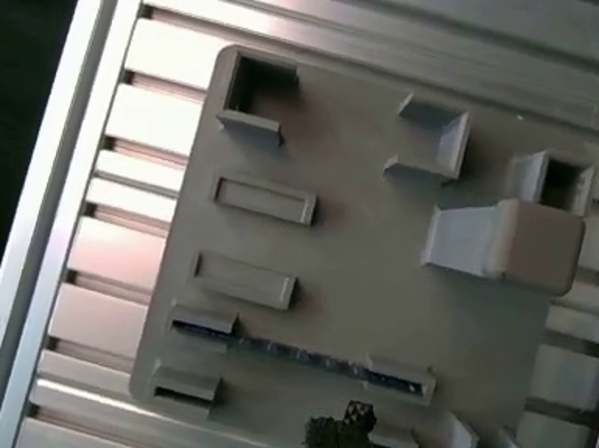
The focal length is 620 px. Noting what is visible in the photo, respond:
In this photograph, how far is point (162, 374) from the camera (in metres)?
0.33

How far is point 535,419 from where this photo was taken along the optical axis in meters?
0.35

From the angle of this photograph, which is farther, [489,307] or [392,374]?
[489,307]

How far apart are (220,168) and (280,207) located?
0.136ft

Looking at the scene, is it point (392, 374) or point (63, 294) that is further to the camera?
point (63, 294)

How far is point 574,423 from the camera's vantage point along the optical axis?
0.35 meters

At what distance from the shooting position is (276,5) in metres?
0.35

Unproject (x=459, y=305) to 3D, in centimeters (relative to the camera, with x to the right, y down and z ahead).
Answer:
(9.0, 4.6, 34.9)

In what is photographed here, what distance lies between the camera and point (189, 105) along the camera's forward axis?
35.3 centimetres

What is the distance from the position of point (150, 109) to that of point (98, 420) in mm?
180

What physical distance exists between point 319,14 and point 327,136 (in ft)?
0.24

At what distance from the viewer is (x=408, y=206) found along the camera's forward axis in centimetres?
34.7

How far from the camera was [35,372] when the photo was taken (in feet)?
1.16

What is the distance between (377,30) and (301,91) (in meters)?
0.06

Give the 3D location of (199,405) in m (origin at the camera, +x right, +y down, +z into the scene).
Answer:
(-0.052, 0.095, 0.326)

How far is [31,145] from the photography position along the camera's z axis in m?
1.14

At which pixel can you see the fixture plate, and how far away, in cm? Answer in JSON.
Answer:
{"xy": [346, 210], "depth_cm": 34.7}
